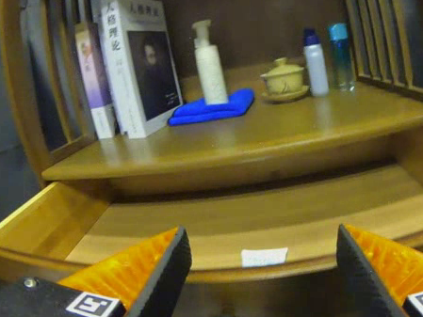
Guess how far the countertop near (297, 126) is from the lens. Give it in mm. Roughly is fine.
380 mm
I'm wondering how far the countertop near (297, 126) is from the cloth near (210, 113). Give it in mm. Roughly is fine.
186 mm
Need the closer of the surface at (396, 249) and the surface at (314, 53) to the camera.
the surface at (396, 249)
Which has the larger distance to the camera, the surface at (43, 69) or the cloth near (210, 113)?
the surface at (43, 69)
Distance from camera to the surface at (139, 15) minus distance to the surface at (414, 166): what is it in mm? Roughly is fine.
124 mm
